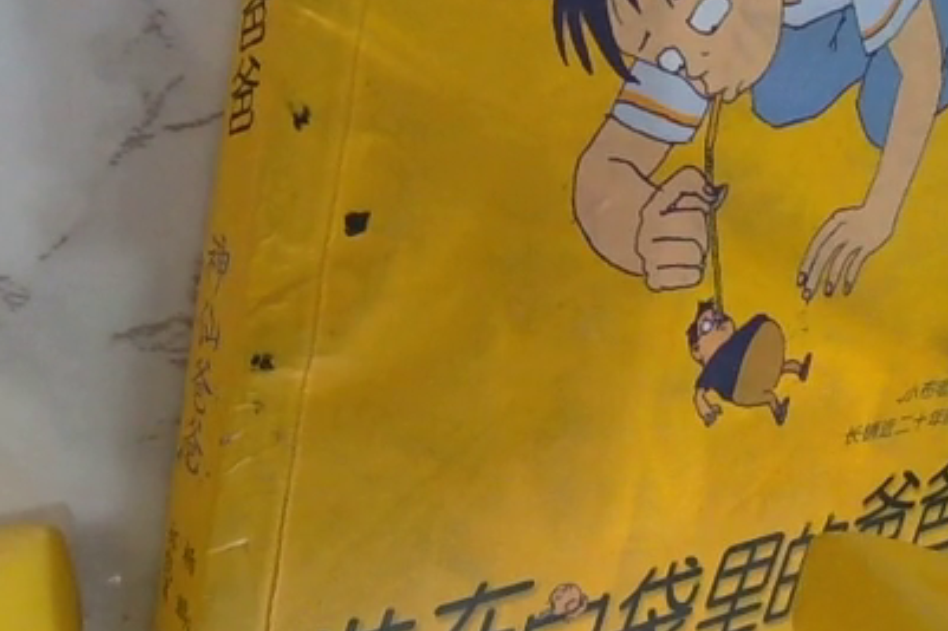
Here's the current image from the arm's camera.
Operator: In which lateral direction, left or right, does the cover at (620, 199) sit relative to the gripper?
Robot: The answer is right.
